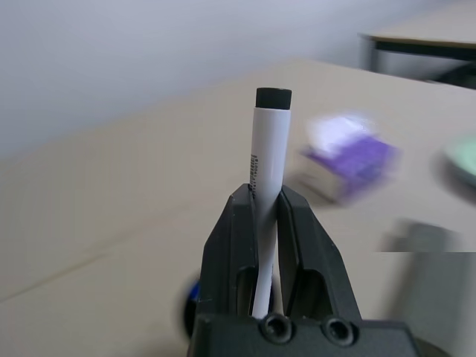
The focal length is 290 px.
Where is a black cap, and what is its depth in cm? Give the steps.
Position in the image: (271, 98)
Edges: (256, 97), (290, 99)
Size in pixels = sqrt((290 - 256)^2 + (99 - 97)^2) = 34 px
Actual size: about 1.4 cm
Distance = focal length * actual size / size in pixels = 290 * 1.4 / 34 = 11.9 cm
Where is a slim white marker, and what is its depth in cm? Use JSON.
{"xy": [271, 118], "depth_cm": 11.5}
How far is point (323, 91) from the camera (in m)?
0.841
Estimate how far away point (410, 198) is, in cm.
45.1
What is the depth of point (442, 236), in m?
0.385
